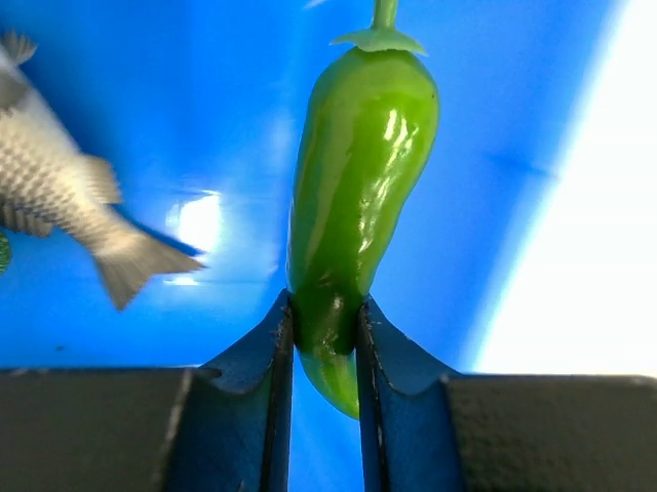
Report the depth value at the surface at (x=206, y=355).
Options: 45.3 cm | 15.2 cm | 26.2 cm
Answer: 26.2 cm
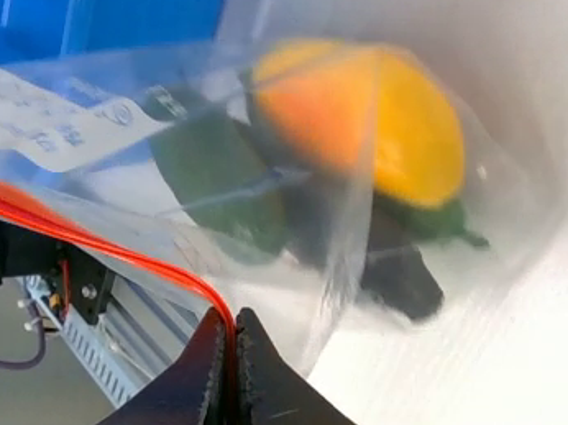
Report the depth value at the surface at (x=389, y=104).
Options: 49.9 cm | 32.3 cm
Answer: 32.3 cm
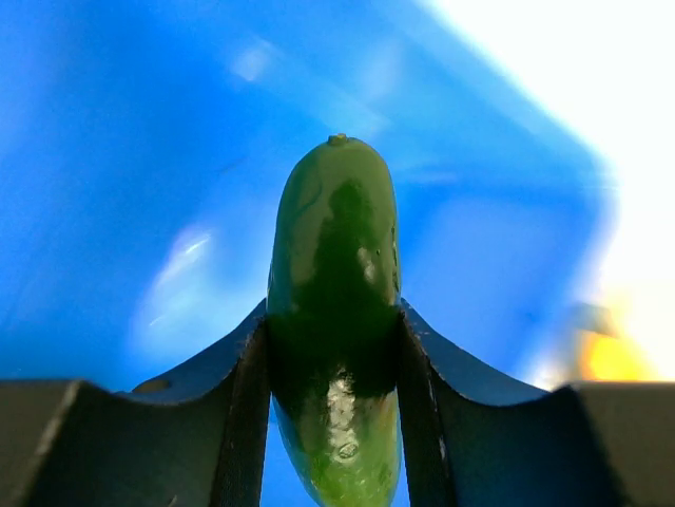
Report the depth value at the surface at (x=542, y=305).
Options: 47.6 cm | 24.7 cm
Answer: 24.7 cm
